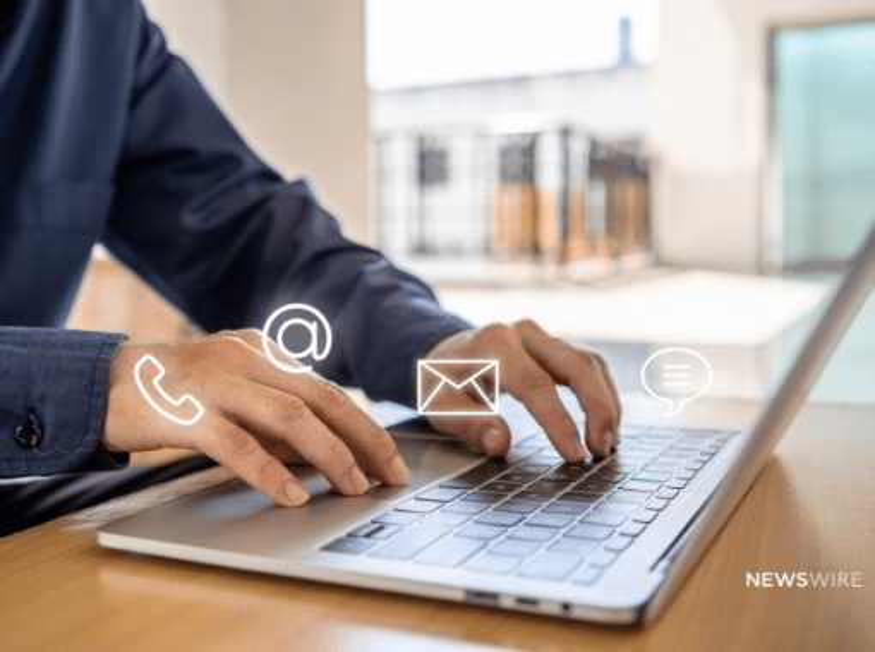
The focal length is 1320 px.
- what depth is the keyboard key at column 409, row 543 at
- 51.0 cm
- How far is the laptop keyboard from me, looking through this camera?
- 55.6 cm
